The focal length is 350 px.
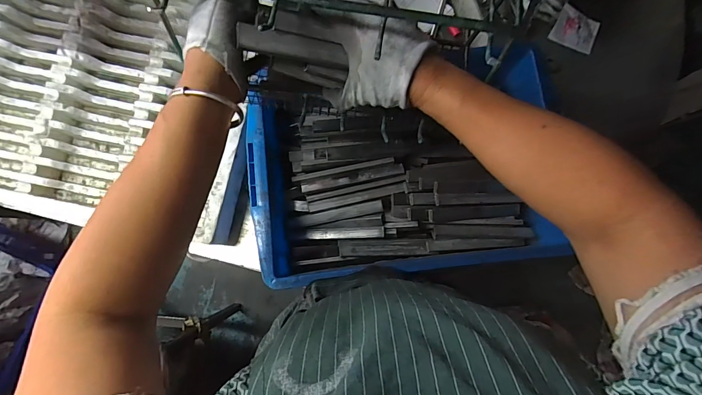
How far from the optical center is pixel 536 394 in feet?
0.651

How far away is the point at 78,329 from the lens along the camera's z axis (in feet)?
0.752

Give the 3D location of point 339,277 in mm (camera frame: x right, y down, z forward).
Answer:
(-16, 108, 468)

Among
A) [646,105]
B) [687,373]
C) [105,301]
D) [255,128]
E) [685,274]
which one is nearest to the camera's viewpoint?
[687,373]

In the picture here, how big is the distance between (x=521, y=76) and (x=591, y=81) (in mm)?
511

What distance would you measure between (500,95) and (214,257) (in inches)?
22.72

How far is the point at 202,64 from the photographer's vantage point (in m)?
0.280

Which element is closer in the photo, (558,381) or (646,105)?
(558,381)

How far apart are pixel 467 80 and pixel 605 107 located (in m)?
0.817

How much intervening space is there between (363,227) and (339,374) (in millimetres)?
370

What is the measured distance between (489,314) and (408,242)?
335 mm

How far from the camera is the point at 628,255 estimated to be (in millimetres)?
243

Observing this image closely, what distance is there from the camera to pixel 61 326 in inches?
9.00

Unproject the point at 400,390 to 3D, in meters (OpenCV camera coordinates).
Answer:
(0.031, 0.121, 0.218)

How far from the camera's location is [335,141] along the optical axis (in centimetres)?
60.2

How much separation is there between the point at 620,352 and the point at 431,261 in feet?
0.996

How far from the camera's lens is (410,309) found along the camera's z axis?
0.289 m

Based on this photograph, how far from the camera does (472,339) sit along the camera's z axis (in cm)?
23.9

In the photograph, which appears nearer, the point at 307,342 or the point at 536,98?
the point at 307,342

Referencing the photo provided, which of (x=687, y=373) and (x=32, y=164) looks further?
(x=32, y=164)

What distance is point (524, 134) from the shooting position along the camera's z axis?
0.288m

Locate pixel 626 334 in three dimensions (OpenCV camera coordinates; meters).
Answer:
(0.177, 0.088, 0.227)

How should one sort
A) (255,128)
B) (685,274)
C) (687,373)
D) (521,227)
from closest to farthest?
(687,373) → (685,274) → (255,128) → (521,227)
